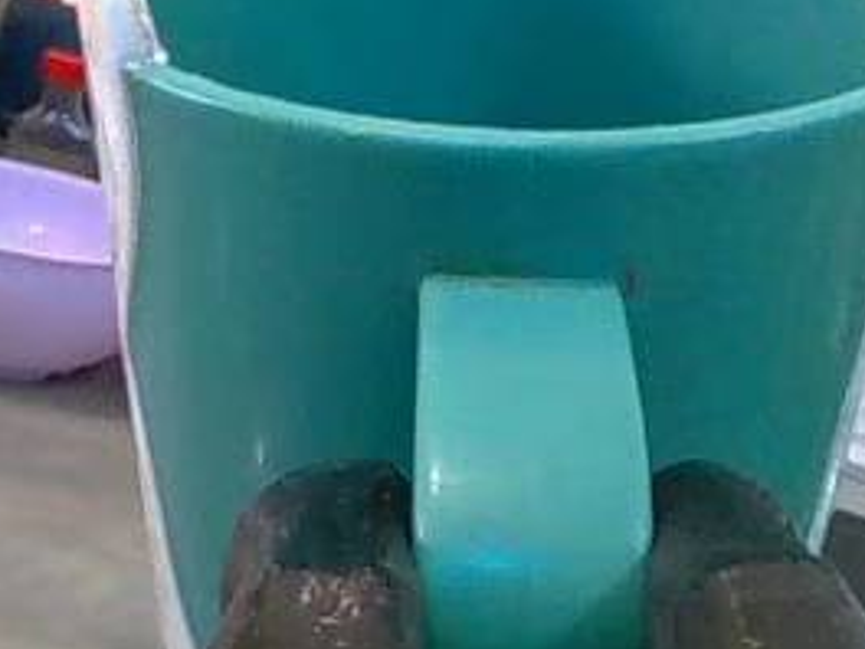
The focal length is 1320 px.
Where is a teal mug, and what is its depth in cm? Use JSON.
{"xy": [512, 211], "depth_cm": 9.5}
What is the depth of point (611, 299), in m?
0.095
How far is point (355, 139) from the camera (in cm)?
9.6
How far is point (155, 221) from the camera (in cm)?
11.7
